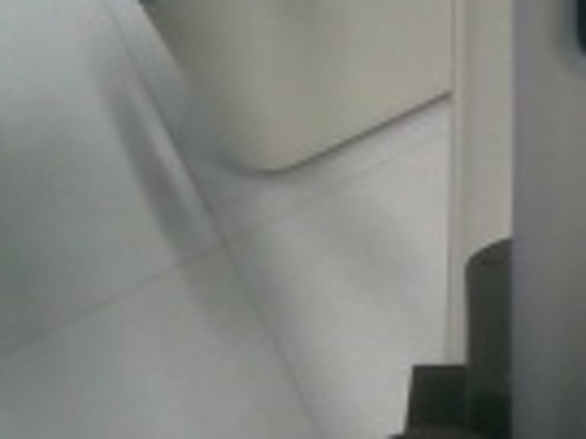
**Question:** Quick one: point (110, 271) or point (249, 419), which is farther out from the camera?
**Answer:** point (110, 271)

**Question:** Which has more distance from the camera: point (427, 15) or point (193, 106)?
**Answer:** point (193, 106)

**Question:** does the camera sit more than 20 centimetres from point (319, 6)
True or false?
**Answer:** True.

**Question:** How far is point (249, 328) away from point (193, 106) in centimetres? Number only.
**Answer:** 11.2

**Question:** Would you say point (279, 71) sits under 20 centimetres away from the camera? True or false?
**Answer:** False.

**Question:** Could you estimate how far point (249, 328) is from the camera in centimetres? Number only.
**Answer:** 30.0

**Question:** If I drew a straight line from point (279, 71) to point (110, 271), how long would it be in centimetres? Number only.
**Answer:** 9.1

